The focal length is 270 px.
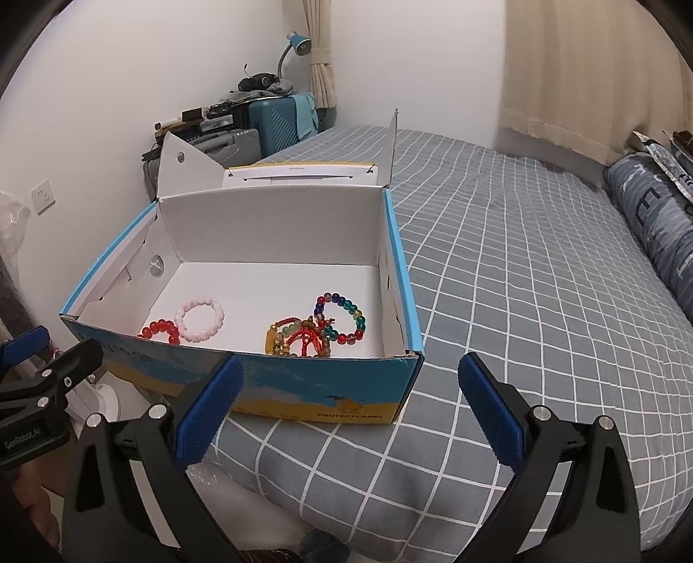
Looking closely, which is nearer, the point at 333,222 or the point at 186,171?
the point at 333,222

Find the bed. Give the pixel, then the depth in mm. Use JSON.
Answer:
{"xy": [498, 277], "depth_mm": 376}

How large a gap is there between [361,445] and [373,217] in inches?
10.24

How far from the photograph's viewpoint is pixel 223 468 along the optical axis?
7.82 inches

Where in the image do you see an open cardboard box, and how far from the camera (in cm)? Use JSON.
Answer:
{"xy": [303, 386], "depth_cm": 16.3}

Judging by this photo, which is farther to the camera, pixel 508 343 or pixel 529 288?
pixel 529 288

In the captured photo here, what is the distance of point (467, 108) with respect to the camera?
956 mm

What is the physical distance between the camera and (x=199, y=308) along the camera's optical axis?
12.29 inches

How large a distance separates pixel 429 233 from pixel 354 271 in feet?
0.62

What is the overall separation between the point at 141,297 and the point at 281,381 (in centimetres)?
28.2

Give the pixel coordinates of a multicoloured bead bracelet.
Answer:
(342, 316)

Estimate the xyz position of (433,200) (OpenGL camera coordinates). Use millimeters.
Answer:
(200, 204, -631)

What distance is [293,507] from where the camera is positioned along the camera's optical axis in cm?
16.6

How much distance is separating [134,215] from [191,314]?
84.6cm

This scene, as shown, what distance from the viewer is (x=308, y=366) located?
14.5 cm

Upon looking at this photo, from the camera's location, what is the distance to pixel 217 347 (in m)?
0.27

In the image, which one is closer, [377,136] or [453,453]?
[453,453]

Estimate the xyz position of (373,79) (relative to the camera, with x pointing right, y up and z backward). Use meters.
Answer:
(0.096, 1.004, -1.049)

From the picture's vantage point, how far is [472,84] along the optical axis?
0.87 metres

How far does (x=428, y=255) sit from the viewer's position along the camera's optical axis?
41.7 cm
